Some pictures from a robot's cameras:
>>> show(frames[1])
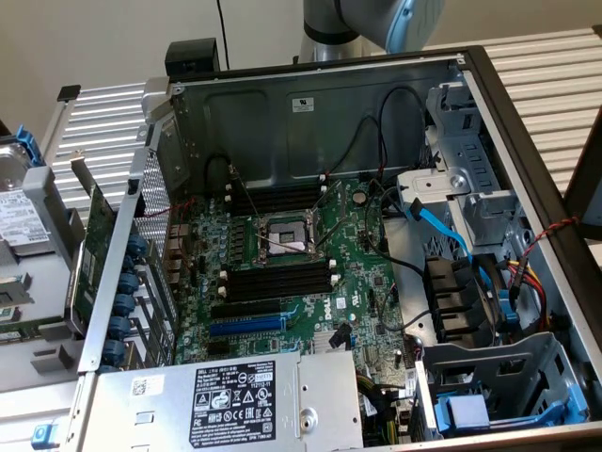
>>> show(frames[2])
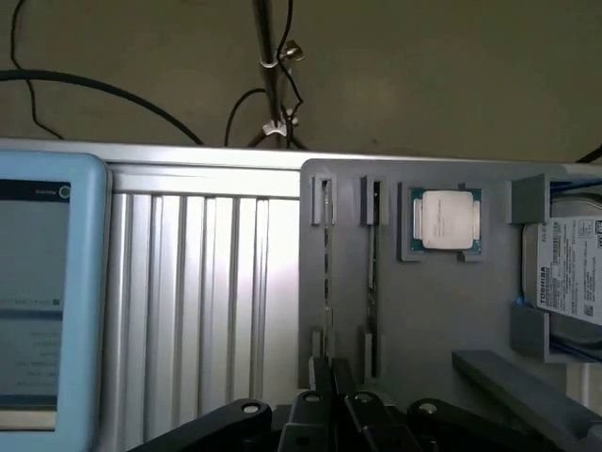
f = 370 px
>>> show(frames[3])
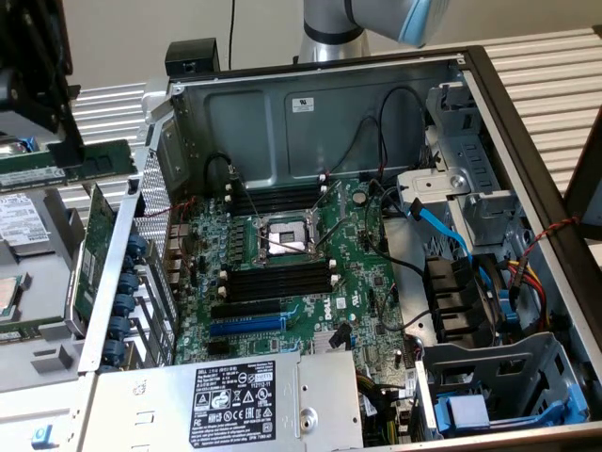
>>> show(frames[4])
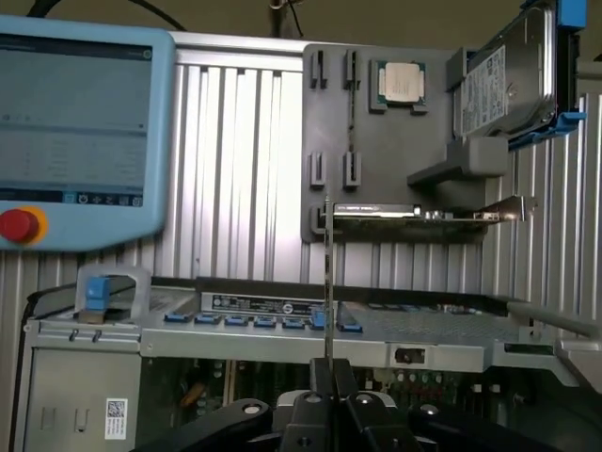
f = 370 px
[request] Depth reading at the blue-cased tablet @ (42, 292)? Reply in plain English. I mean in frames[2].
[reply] The estimated depth of the blue-cased tablet @ (42, 292) from the camera is 0.244 meters.
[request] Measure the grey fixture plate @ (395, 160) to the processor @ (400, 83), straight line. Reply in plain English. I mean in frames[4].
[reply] The distance of the grey fixture plate @ (395, 160) from the processor @ (400, 83) is about 0.082 meters.
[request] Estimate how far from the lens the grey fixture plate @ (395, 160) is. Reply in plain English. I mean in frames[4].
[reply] Measured from the camera, the grey fixture plate @ (395, 160) is 0.407 meters away.
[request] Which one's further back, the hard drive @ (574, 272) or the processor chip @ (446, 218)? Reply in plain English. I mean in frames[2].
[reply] When the hard drive @ (574, 272) and the processor chip @ (446, 218) are compared by camera distance, the farther is the processor chip.
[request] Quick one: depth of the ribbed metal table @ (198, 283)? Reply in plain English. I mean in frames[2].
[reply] The ribbed metal table @ (198, 283) appears at a camera distance of 0.281 meters.
